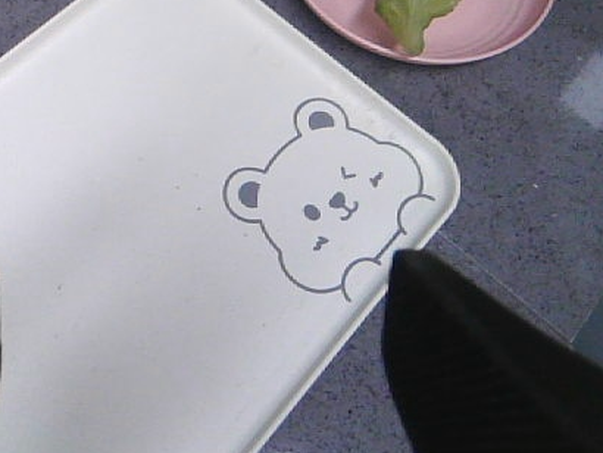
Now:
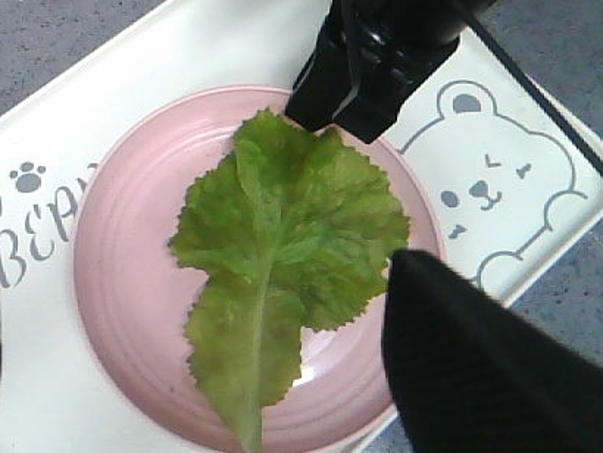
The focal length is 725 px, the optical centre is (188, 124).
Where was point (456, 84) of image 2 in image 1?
[310, 103]
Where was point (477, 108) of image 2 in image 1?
[331, 123]
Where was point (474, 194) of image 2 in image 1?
[334, 206]
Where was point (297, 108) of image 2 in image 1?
moved
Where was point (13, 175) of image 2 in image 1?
out of view
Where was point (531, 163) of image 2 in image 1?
[383, 172]
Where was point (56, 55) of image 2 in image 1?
out of view
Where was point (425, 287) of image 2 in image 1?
on the gripper
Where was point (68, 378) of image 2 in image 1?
out of view
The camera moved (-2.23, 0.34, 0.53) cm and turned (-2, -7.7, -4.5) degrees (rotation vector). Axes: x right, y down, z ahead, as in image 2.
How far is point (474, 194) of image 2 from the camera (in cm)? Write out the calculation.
In image 1: (334, 206)
Lens distortion: small
With the camera's turn undone = (334, 206) rotated by (2, 7.7, 4.5) degrees = (432, 198)
Disparity in x = 432 - 474 = -42 px
Pixels from centre = 432 - 188 = 244 px
Depth = (focal length * move right - pixels from centre * move ahead) / disparity = (725 * (-2.23) - 244 * 0.53) / (-42) = (-1616.75 - 129.32) / (-42) = -1746.07 / (-42) = 41.6 cm
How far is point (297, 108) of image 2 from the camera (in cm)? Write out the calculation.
In image 1: it moved, so can't triangulate
Depth by eye: about 41.1 cm
